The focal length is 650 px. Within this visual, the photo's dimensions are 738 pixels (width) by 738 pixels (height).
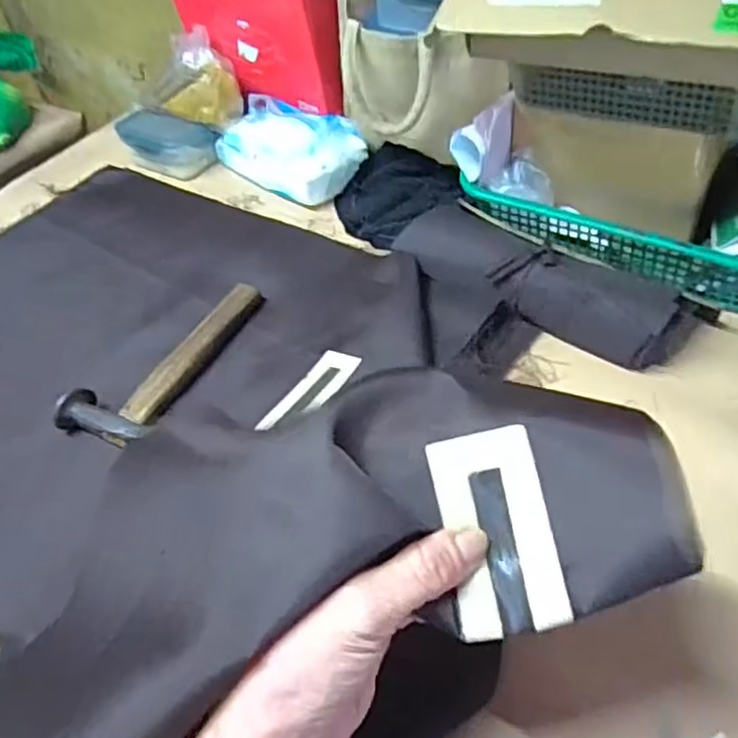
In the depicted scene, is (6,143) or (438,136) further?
(6,143)

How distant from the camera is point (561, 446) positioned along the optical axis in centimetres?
26.5

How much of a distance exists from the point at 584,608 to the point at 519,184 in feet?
1.653

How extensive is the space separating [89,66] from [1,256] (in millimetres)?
801

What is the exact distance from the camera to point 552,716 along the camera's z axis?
0.410m

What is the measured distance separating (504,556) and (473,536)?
0.050ft

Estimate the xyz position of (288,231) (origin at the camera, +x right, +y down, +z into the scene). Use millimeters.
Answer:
(-94, -164, 766)

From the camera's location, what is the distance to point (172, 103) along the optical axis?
2.811 feet

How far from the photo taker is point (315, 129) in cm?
77.1

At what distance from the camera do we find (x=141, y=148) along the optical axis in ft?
2.865

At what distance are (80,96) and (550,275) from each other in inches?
50.10

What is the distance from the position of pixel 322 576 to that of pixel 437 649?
203 mm

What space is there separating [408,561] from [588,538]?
71 millimetres

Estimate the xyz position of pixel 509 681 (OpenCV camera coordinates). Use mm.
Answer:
(89, 193, 420)

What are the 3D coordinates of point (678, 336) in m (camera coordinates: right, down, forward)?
(0.283, -0.031, 0.581)

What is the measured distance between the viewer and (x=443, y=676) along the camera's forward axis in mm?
414

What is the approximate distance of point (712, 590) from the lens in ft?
1.431

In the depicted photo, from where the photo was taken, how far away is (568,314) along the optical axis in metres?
0.581

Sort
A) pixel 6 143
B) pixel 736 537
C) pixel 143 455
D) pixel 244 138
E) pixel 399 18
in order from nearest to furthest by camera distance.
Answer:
pixel 143 455
pixel 736 537
pixel 399 18
pixel 244 138
pixel 6 143

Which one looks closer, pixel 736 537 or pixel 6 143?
pixel 736 537

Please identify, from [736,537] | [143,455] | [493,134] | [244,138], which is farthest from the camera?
[244,138]

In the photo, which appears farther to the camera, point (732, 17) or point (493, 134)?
point (493, 134)

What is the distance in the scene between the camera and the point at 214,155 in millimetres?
892
